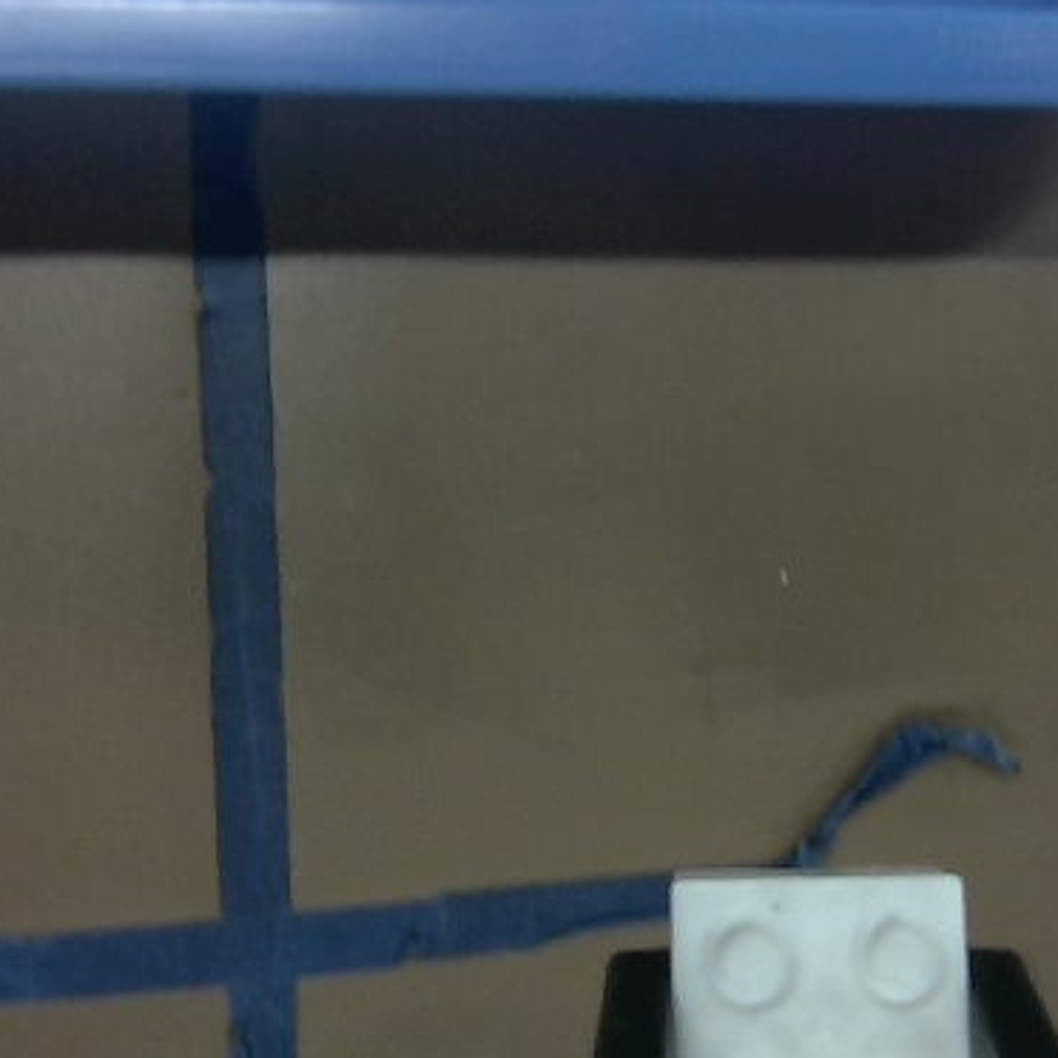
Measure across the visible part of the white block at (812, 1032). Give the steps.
Physical size ~ 3.1 cm
Edge pixels: (672, 1032), (968, 1032)
Size in pixels = 968 - 672 = 296 px
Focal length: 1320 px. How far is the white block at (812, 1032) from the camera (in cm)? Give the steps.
Distance = focal length * physical size / size in pixels = 1320 * 3.1 / 296 = 13.8 cm
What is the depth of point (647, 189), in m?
0.211
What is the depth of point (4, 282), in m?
0.193
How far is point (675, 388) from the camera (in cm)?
21.0
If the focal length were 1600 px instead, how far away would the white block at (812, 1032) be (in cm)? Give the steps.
Distance = focal length * physical size / size in pixels = 1600 * 3.1 / 296 = 16.8 cm
